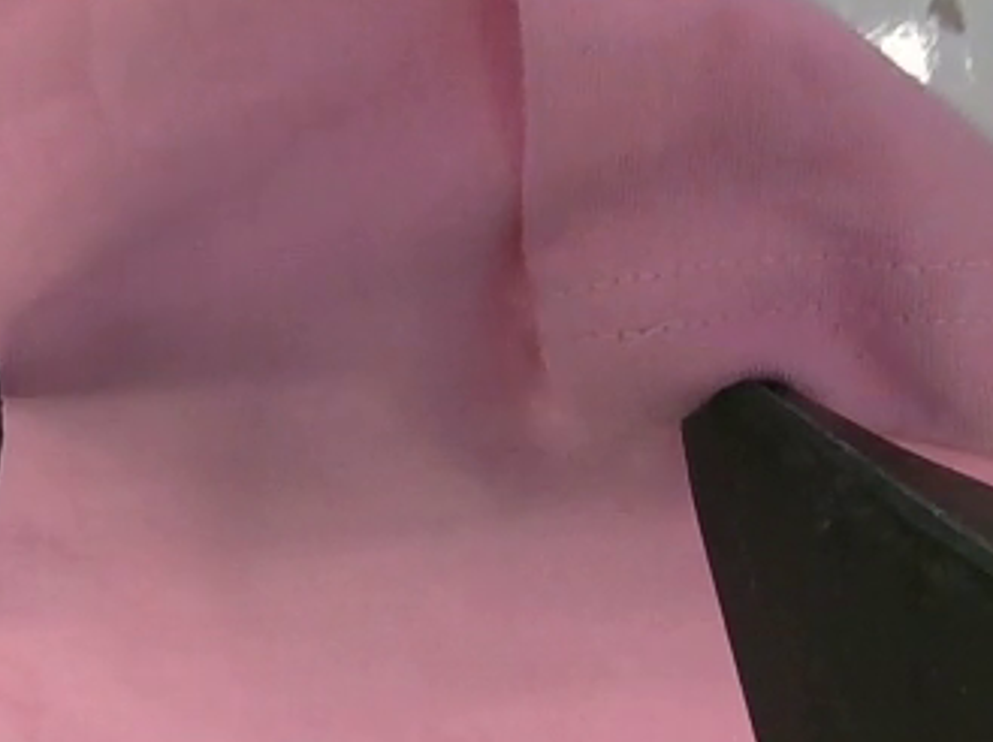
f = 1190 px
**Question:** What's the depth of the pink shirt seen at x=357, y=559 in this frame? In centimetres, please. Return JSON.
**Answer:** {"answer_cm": 16.2}

